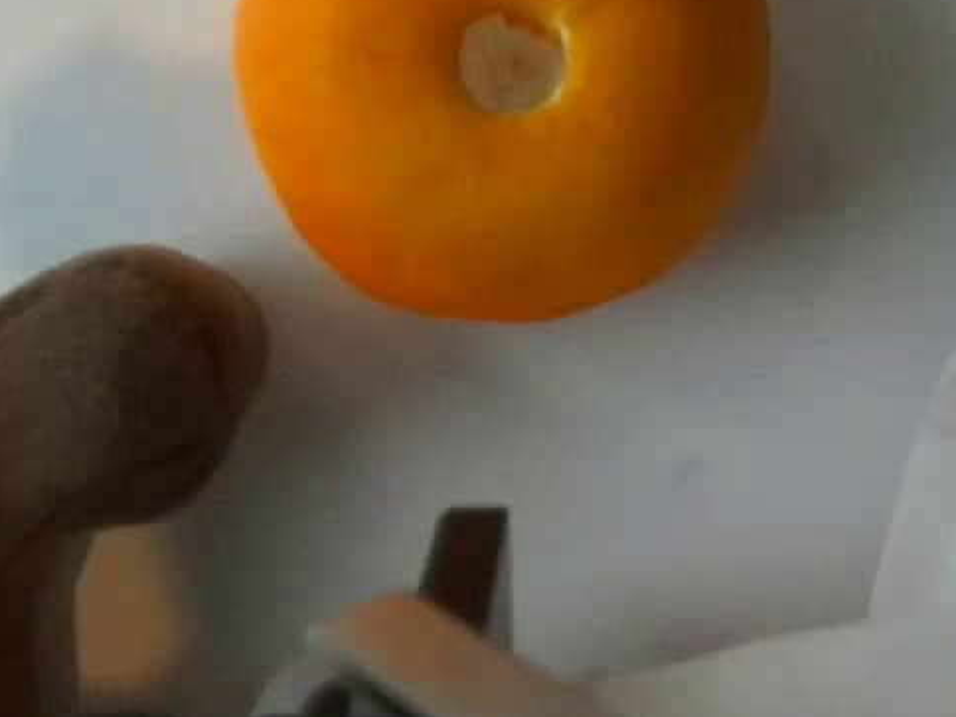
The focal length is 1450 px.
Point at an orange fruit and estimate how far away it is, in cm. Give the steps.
Location: (496, 60)
Edges: (235, 31), (767, 69)
Span in the image = sqrt((767 - 235)^2 + (69 - 31)^2) = 533 px
Actual span: about 7.6 cm
Distance = focal length * actual span / span in the image = 1450 * 7.6 / 533 = 20.7 cm
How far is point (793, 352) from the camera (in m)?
0.255
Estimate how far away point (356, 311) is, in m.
0.253
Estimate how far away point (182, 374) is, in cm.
21.3
